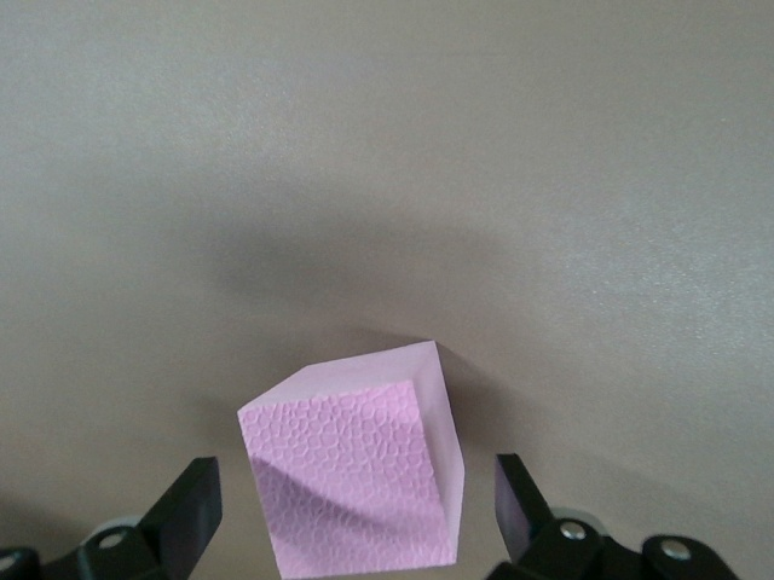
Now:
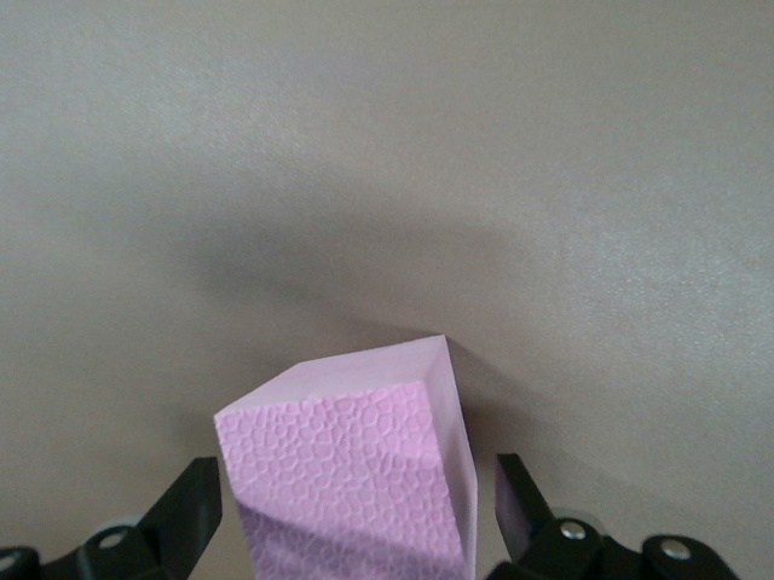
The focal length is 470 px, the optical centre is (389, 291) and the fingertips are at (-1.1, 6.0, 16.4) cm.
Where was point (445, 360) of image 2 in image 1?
[435, 362]
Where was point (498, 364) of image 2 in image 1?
[483, 365]
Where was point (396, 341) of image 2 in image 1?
[391, 346]
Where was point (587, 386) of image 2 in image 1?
[559, 384]
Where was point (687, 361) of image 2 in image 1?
[645, 362]
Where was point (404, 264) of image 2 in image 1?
[399, 275]
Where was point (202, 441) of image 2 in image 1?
[221, 431]
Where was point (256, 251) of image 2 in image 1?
[266, 261]
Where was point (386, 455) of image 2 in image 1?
[381, 443]
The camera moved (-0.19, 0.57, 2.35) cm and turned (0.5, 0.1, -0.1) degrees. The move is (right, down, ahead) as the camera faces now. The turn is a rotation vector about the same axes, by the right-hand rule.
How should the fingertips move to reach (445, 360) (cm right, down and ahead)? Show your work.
Match in image 1: (435, 362)
Lens distortion: small, but the shift is too small to rely on once the turn is undone
Estimated depth ≈ 16.1 cm
Right of the camera = (x - centre x) · depth / focal length = (445 - 389) · 16.1 / 470 = 1.9 cm
Down from the camera = (y - centre y) · depth / focal length = (360 - 291) · 16.1 / 470 = 2.4 cm
From the fingertips = (right, down, depth) - fingertips = (1.9, 2.4, 16.1) - (-1.1, 6.0, 16.4) = (3.0, -3.6, -0.3) cm
Between the fingers? no
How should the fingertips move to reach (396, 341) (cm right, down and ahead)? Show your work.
Match in image 1: (391, 346)
Lens distortion: small
Without the rotation = (391, 346) rotated by (-0.5, -0.1, 0.1) degrees = (390, 350)
Shift in y = 350 - 341 = 9 px, too small to triangulate
Estimated depth ≈ 17.8 cm
Right of the camera = (x - centre x) · depth / focal length = (396 - 389) · 17.8 / 470 = 0.3 cm
Down from the camera = (y - centre y) · depth / focal length = (341 - 291) · 17.8 / 470 = 1.9 cm
From the fingertips = (right, down, depth) - fingertips = (0.3, 1.9, 17.8) - (-1.1, 6.0, 16.4) = (1.4, -4.1, 1.4) cm
Between the fingers? no
